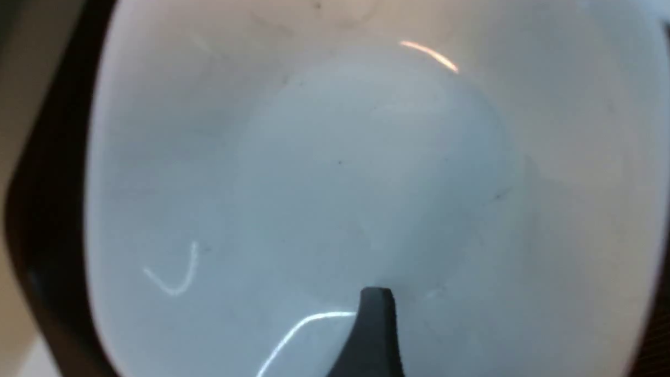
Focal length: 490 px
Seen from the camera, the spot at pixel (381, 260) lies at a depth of 131 millimetres.
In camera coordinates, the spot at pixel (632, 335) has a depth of 113 millimetres.
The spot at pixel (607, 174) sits 118 millimetres from the camera.
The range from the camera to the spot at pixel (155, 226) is 128 millimetres.
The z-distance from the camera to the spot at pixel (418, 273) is 130 millimetres.
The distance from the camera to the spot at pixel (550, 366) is 119 millimetres.
